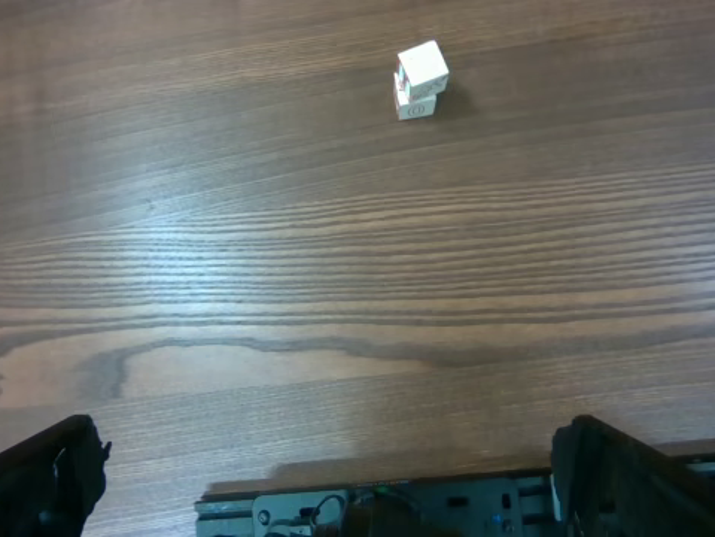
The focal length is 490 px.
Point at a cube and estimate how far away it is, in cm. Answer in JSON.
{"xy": [420, 67], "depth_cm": 36.1}
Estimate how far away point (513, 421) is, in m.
0.382
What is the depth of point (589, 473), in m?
0.087
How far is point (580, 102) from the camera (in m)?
0.407
